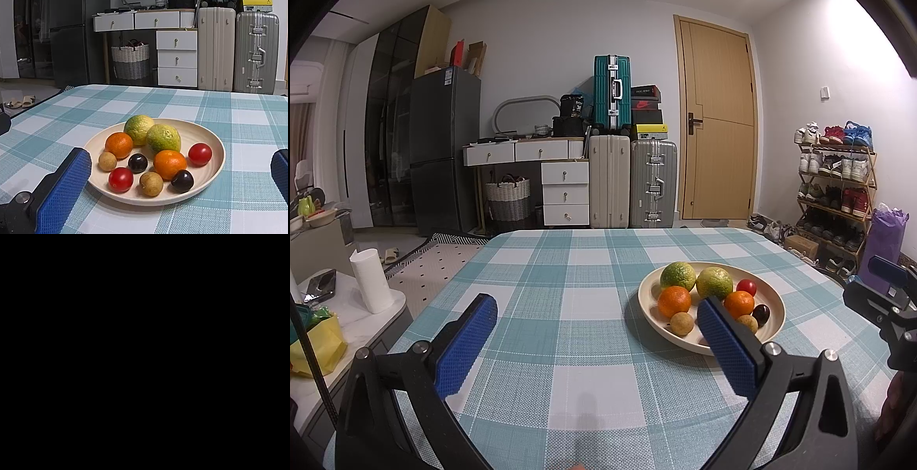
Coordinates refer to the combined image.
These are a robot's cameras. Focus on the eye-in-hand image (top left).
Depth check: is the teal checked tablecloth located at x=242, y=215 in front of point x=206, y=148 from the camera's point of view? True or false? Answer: true
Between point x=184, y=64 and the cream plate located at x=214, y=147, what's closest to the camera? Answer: the cream plate located at x=214, y=147
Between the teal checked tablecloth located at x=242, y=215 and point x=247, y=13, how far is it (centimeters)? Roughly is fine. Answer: 184 centimeters
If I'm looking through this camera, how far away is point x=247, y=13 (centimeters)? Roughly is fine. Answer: 158 centimeters
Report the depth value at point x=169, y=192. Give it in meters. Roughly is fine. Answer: 0.29 meters
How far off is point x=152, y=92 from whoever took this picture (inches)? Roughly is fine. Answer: 29 inches
